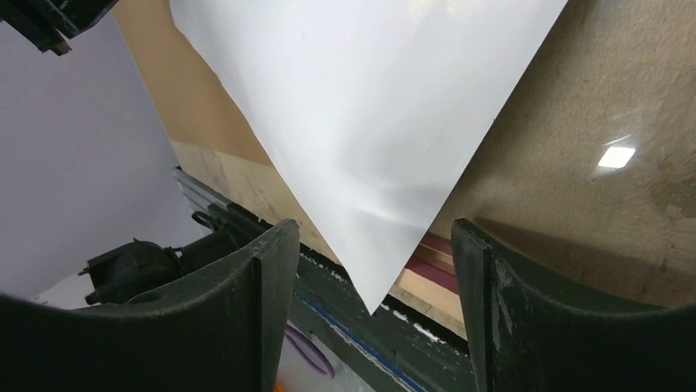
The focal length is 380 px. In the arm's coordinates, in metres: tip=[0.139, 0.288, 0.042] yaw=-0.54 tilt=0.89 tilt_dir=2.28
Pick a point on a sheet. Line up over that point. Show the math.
Sheet: at (368, 61)
Spot straight below the gripper: (412, 204)
Offset right in the image ≈ -0.031 m
Offset up in the image ≈ 0.052 m
Image right, in the arm's axes = (cos(yaw), sin(yaw)) = (cos(-0.54), sin(-0.54)) = (0.858, -0.514)
Image up, in the arm's axes = (-sin(yaw), cos(yaw)) = (0.514, 0.858)
Move = offset right × image right + offset up × image up = -0.031 × (0.858, -0.514) + 0.052 × (0.514, 0.858) = (0.000, 0.061) m
Goal = tip + move = (0.139, 0.288) + (0.000, 0.061) = (0.139, 0.349) m
Distance to move = √(0.000² + 0.061²) = 0.061 m
Lined up before the move (within 0.02 m)? 0.061 ≥ 0.02, so no
